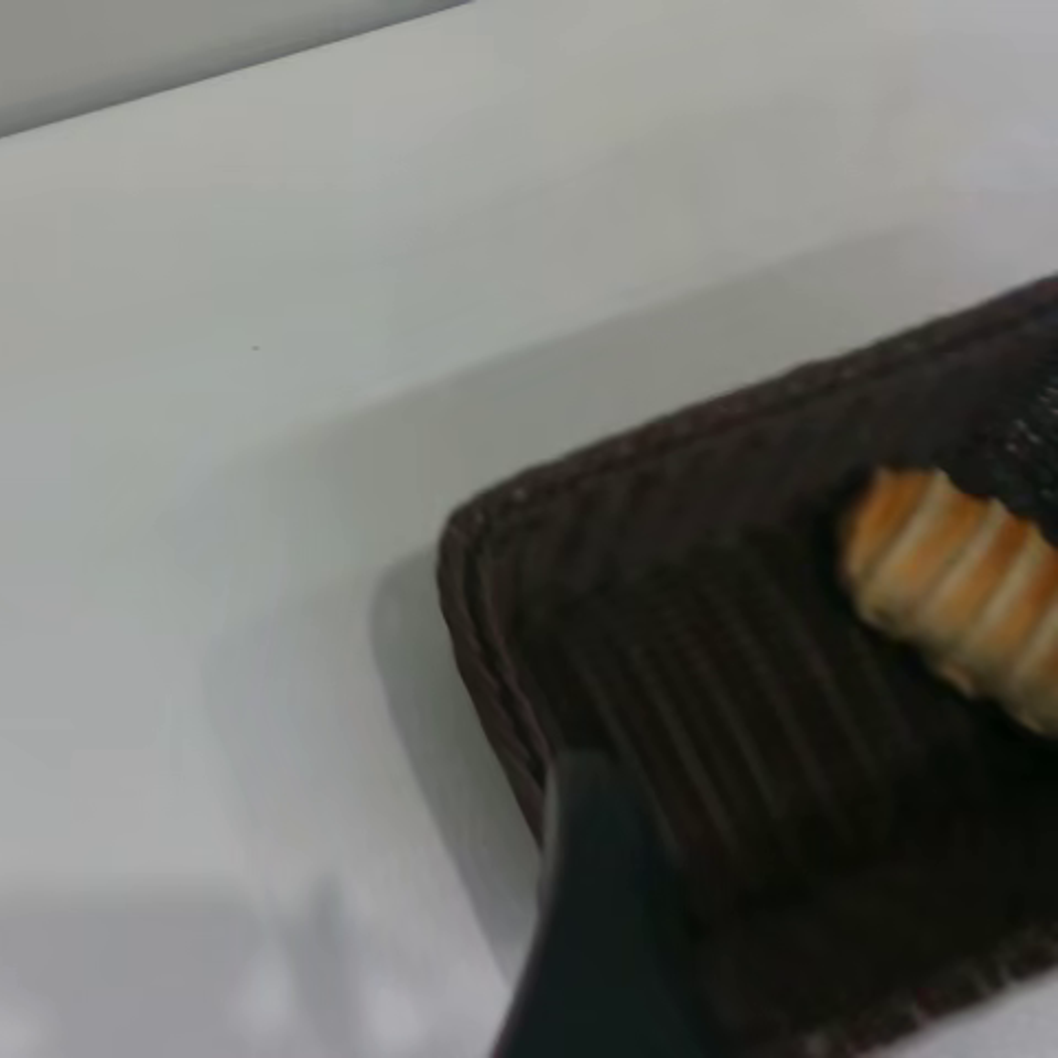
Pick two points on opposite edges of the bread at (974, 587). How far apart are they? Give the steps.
True size ≈ 6.2 cm
Edges: (928, 664), (1016, 517)
Apparent size = √((1016 - 928)² + (664 - 517)²) = 171 px
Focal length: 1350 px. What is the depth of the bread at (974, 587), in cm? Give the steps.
Depth = focal length × true size / apparent size = 1350 × 6.2 / 171 = 48.9 cm
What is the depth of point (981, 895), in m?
0.437
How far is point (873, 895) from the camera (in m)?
0.460
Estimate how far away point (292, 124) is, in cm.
58.0
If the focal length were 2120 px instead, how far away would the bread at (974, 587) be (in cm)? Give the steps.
Depth = focal length × true size / apparent size = 2120 × 6.2 / 171 = 76.9 cm
